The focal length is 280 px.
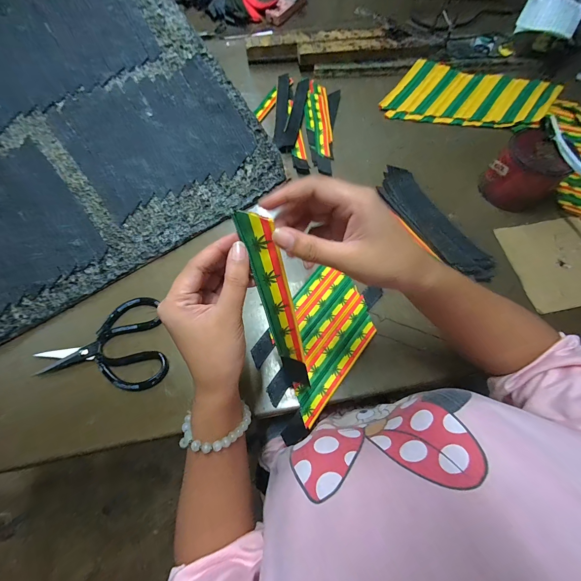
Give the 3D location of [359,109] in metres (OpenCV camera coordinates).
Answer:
(0.149, -0.390, 0.599)

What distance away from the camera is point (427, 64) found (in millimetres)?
640

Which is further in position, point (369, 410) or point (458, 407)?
point (369, 410)

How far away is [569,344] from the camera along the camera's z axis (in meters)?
0.277

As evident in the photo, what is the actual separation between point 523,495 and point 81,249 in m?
0.577

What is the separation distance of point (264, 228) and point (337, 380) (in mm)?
264

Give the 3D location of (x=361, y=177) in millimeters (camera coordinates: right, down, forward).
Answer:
(131, -208, 513)

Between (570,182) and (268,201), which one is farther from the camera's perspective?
(570,182)

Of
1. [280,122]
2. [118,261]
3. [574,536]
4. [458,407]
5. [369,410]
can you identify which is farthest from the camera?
[280,122]

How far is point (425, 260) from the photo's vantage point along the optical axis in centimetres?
21.4

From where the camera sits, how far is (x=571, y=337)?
28.3cm

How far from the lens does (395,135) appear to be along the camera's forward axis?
22.12 inches

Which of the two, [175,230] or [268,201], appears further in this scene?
[175,230]

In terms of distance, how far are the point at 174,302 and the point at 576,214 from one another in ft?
2.233

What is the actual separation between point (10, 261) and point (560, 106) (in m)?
1.070

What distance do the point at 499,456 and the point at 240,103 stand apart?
62.3 centimetres

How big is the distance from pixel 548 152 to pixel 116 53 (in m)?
0.756

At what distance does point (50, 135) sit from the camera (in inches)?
17.75

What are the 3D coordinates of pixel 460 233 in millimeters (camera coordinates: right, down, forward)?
(291, -97, 473)

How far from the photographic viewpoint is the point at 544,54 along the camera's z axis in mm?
635

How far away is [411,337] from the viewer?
1.360ft

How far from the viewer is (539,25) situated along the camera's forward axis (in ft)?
1.924

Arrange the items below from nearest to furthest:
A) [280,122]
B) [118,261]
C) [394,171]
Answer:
[118,261] → [394,171] → [280,122]
